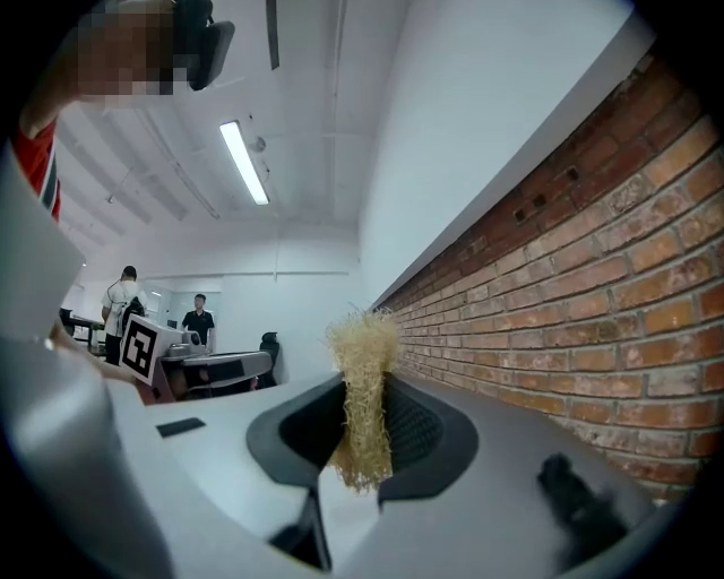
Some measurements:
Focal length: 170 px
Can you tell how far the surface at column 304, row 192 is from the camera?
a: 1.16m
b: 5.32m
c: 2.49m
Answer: c
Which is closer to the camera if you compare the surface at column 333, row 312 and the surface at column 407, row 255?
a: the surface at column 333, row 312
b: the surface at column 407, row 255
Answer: b
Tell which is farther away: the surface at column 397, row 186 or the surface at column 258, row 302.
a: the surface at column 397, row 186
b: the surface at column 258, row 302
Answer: b
